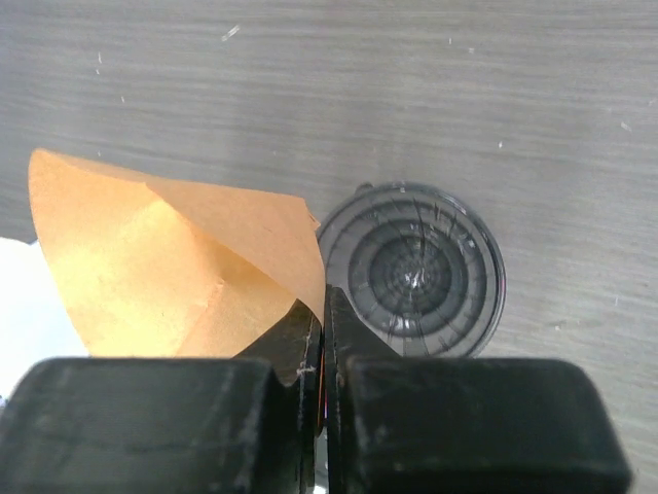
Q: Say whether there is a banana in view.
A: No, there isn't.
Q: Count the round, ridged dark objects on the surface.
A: One
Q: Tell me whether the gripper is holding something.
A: Yes, the gripper is pinching a tan, paper-like item.
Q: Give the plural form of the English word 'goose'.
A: Geese
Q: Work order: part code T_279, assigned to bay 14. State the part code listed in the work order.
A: T_279
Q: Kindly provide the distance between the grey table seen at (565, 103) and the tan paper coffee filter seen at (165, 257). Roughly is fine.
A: 347 millimetres
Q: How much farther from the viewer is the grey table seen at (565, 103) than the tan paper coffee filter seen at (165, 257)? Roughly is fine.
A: 190 millimetres
